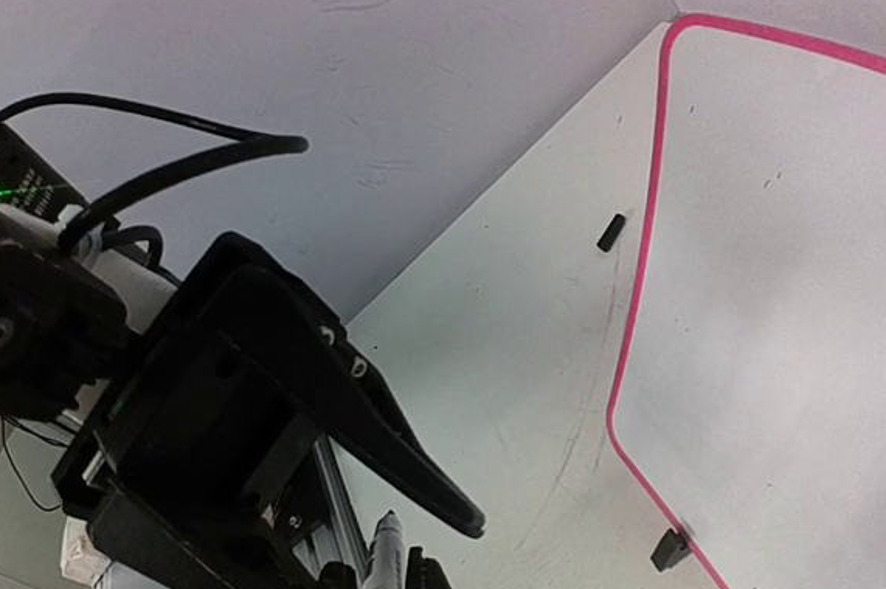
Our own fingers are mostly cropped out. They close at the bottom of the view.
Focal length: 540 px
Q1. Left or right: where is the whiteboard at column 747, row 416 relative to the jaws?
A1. right

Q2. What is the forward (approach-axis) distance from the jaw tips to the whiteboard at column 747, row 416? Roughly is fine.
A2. 4 in

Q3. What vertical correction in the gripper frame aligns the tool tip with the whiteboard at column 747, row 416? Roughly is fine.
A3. down by 2 in

